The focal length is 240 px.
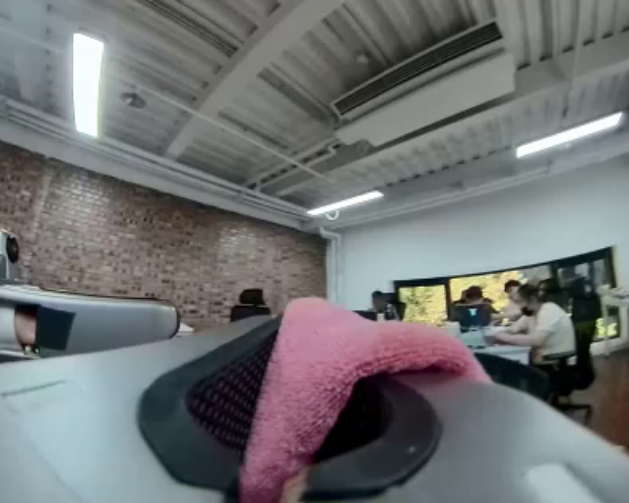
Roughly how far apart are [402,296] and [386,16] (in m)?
3.983

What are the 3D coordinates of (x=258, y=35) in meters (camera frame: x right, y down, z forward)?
(-0.342, -1.334, 1.104)

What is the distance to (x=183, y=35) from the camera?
115.9 centimetres

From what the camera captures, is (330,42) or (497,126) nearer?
(330,42)

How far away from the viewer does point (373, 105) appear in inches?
66.01

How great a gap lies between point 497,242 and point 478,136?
1577mm

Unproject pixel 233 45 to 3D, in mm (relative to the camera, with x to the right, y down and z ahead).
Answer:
(-599, -1502, 1309)

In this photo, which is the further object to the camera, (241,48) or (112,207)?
(112,207)

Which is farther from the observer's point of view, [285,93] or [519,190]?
[519,190]

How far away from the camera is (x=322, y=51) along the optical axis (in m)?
1.412

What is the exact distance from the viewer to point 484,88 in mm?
1332

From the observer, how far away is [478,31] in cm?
92.8

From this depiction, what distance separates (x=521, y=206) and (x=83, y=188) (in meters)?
5.573

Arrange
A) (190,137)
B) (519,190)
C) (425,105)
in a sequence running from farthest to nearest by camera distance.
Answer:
(519,190) > (190,137) > (425,105)

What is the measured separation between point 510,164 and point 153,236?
4.541 metres

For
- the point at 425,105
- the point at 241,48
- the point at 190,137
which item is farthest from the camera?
the point at 190,137

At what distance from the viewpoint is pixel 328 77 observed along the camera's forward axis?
65.71 inches

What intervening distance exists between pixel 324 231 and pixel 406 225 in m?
1.474

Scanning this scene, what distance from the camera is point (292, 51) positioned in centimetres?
140.2

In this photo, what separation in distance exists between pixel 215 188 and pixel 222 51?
5.944ft

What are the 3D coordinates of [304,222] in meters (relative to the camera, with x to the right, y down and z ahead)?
(-0.178, -0.554, 4.547)

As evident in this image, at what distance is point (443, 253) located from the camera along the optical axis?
11.931ft

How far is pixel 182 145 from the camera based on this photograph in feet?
7.131
